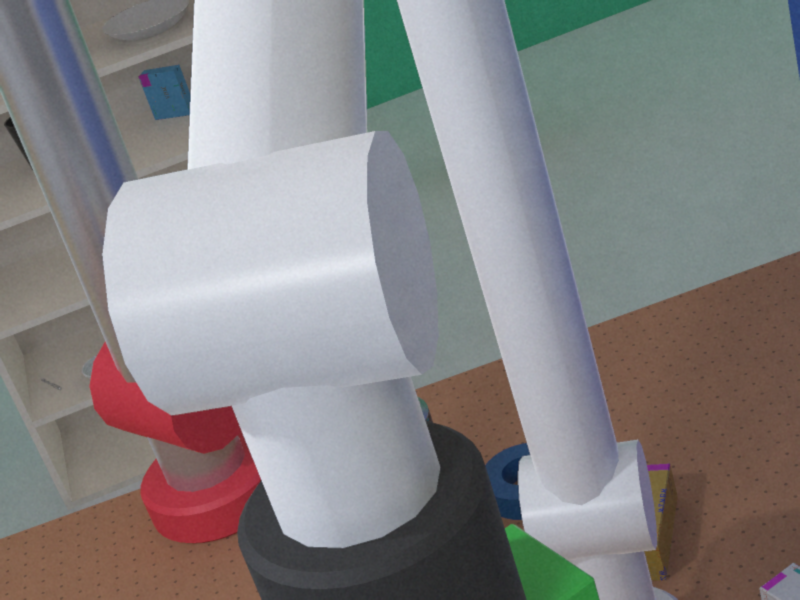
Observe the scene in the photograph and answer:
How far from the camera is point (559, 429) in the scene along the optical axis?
77.6cm

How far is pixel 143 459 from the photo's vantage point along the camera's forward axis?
2935mm

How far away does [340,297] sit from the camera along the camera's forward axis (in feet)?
1.110

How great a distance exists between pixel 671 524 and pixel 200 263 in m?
0.699

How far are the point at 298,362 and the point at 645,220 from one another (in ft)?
9.612

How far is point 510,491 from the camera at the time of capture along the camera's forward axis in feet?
3.419

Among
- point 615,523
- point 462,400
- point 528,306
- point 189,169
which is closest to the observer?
point 189,169

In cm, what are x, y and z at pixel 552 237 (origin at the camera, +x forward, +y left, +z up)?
(72.6, -7.5, 3.1)

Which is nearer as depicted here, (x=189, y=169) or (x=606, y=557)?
(x=189, y=169)

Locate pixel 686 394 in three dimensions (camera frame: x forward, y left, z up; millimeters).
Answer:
(1113, -215, -71)

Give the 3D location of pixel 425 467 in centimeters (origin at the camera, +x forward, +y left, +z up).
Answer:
(39.0, -0.7, -4.4)

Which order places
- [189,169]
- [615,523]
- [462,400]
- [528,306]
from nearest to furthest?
[189,169]
[528,306]
[615,523]
[462,400]

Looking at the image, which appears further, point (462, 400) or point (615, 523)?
point (462, 400)

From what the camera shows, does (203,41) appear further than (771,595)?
No

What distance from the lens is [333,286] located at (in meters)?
0.338

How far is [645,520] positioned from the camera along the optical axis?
31.35 inches

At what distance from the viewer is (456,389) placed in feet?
3.947

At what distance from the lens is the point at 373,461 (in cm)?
37.6

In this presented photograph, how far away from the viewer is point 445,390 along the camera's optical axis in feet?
3.958

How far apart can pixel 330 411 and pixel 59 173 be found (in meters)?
0.668

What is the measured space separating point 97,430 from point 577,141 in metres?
1.373

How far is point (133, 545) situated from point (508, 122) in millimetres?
589

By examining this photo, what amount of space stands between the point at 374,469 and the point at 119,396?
29.00 inches
